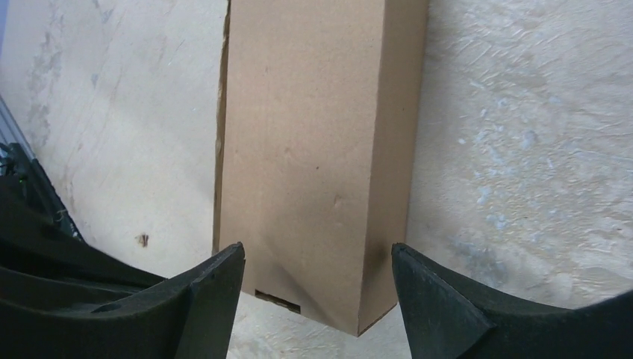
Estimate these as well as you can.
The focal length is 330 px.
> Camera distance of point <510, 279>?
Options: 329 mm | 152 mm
152 mm
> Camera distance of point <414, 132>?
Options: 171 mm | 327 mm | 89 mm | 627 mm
171 mm
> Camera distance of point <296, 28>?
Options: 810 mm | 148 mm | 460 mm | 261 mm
148 mm
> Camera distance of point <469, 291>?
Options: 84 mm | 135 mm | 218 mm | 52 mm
84 mm
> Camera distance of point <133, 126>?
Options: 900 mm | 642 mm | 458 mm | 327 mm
327 mm
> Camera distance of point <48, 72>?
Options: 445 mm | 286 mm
445 mm
